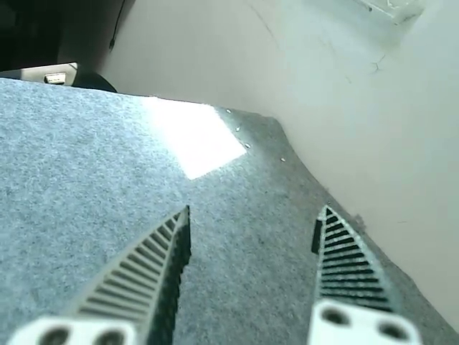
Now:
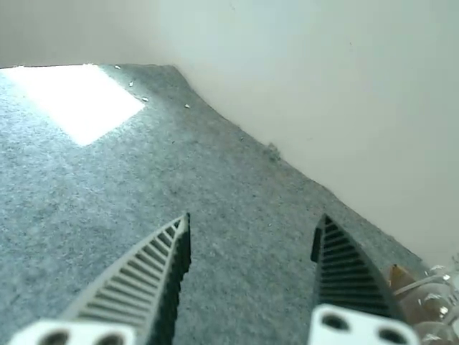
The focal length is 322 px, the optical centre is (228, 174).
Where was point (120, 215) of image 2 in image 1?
[214, 251]
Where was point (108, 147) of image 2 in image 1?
[212, 184]
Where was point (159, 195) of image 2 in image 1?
[248, 241]
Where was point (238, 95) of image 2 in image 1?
[334, 160]
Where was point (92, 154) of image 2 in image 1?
[198, 187]
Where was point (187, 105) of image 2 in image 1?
[283, 158]
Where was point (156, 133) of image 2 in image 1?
[252, 180]
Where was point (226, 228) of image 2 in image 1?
[304, 291]
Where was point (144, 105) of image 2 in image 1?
[246, 151]
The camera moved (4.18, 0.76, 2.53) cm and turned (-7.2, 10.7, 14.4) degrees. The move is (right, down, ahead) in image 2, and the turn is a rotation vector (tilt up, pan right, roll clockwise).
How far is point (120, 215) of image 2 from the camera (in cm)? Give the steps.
In image 1: (214, 251)
Lens distortion: small
Without the rotation = (214, 251) rotated by (7.2, -10.7, -14.4) degrees = (169, 219)
Shift in x = 169 - 120 = 49 px
Pixels from centre = 169 - 228 = -59 px
Depth = (focal length * move right - pixels from centre * move ahead) / shift = (322 * 4.18 - (-59) * 2.53) / 49 = (1345.96 - (-149.27)) / 49 = 1495.23 / 49 = 30.5 cm
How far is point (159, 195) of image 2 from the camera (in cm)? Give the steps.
In image 1: (248, 241)
Lens distortion: small
Without the rotation = (248, 241) rotated by (7.2, -10.7, -14.4) degrees = (199, 201)
Shift in x = 199 - 159 = 40 px
Pixels from centre = 199 - 228 = -29 px
Depth = (focal length * move right - pixels from centre * move ahead) / shift = (322 * 4.18 - (-29) * 2.53) / 40 = (1345.96 - (-73.37)) / 40 = 1419.33 / 40 = 35.5 cm
